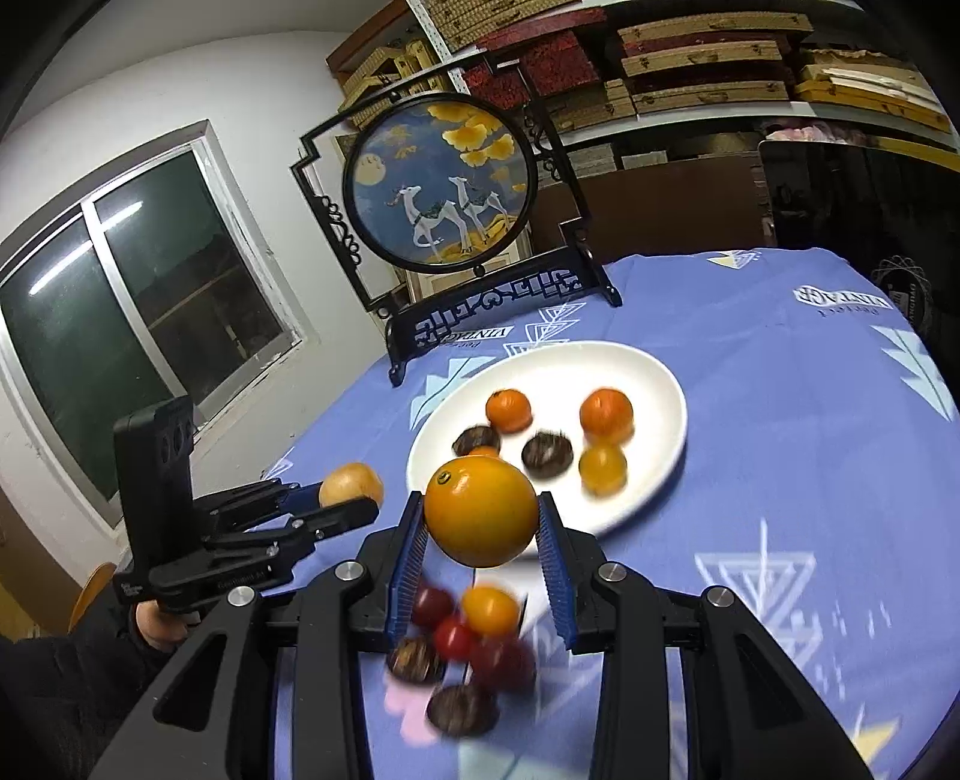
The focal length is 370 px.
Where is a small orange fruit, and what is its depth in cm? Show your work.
Location: (605, 413)
Endpoints: (579, 416), (633, 416)
Size in pixels = 633 - 579 = 54 px
True size ≈ 4.5 cm
Depth = focal length * true size / size in pixels = 370 * 4.5 / 54 = 30.8 cm
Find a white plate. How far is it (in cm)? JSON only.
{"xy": [558, 375], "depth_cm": 40.5}
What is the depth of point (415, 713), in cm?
17.9
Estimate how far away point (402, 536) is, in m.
0.094
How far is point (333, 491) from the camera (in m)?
0.210
